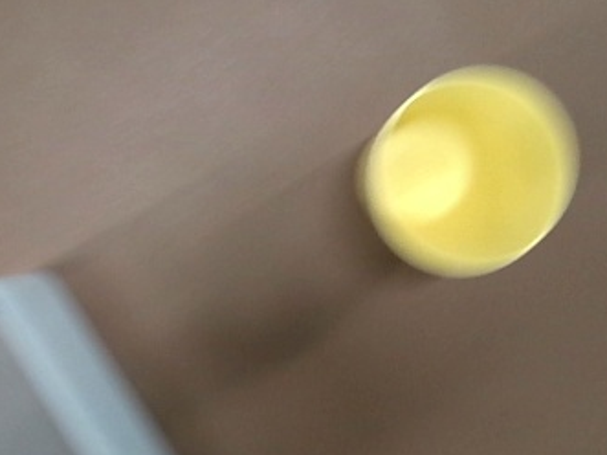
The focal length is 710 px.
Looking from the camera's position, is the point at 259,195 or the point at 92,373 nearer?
the point at 92,373

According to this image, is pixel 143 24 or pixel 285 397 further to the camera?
pixel 285 397

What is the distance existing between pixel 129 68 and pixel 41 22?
0.049 metres

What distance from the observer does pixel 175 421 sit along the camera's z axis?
36.6cm

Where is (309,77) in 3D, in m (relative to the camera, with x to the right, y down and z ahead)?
(0.002, -0.074, 0.355)

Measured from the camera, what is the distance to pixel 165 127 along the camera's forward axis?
34.9 cm

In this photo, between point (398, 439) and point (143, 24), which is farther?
point (398, 439)

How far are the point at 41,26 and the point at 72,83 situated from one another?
0.032 metres

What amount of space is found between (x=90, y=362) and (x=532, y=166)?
21.6 cm

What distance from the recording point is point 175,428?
1.201 ft

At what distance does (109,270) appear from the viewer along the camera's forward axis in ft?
1.159

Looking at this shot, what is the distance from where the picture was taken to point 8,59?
1.103 ft

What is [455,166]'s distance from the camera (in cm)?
36.1

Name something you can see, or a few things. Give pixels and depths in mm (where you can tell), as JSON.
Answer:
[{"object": "bin wall", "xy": [103, 419], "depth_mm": 282}, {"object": "clear bin", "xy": [2, 417]}]

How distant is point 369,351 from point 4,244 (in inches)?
7.67

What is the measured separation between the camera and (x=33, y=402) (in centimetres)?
35.4

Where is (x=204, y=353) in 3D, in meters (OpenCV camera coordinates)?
(-0.051, 0.065, 0.363)

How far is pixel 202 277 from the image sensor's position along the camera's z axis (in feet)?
1.178
